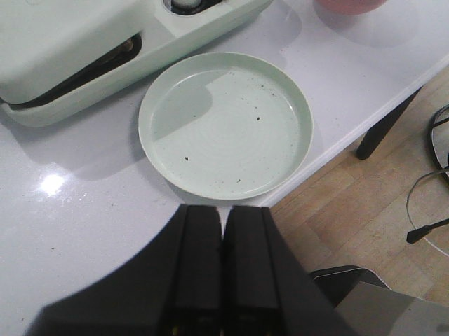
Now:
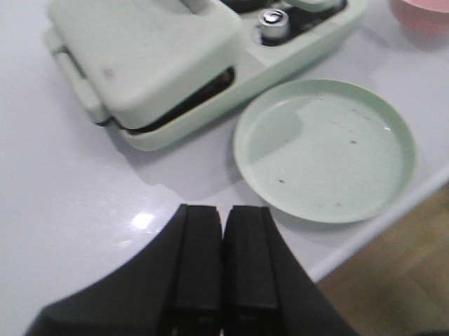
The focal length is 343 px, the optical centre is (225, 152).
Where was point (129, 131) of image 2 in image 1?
[12, 106]
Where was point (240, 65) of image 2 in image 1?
[147, 33]
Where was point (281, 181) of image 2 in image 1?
[186, 158]
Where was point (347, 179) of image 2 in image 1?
[250, 158]
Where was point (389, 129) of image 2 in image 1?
[291, 105]
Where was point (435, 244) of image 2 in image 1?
[330, 197]
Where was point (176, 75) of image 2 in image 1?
[67, 44]
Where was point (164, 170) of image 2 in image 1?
[60, 145]
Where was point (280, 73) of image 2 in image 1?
[189, 43]
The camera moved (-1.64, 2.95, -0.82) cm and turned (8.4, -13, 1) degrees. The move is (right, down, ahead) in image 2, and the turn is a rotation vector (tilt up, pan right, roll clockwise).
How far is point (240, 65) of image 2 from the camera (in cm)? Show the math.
Match in image 1: (147, 33)
Lens distortion: small
Without the rotation = (147, 33) rotated by (-8.4, 13, -1) degrees = (226, 90)
Shift in y = 90 - 65 = 25 px
Pixels from centre = 90 - 152 = -62 px
Depth = (focal length × move down - pixels from centre × move ahead) / shift = (343 × 2.95 - (-62) × (-0.82)) / 25 = (1011.85 - 50.84) / 25 = 961.01 / 25 = 38.4 cm
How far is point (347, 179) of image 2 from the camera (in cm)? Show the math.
Match in image 1: (250, 158)
Lens distortion: small
Without the rotation = (250, 158) rotated by (-8.4, 13, -1) degrees = (333, 209)
Shift in y = 209 - 179 = 30 px
Pixels from centre = 209 - 152 = 57 px
Depth = (focal length × move down - pixels from centre × move ahead) / shift = (343 × 2.95 - 57 × (-0.82)) / 30 = (1011.85 - (-46.74)) / 30 = 1058.59 / 30 = 35.3 cm
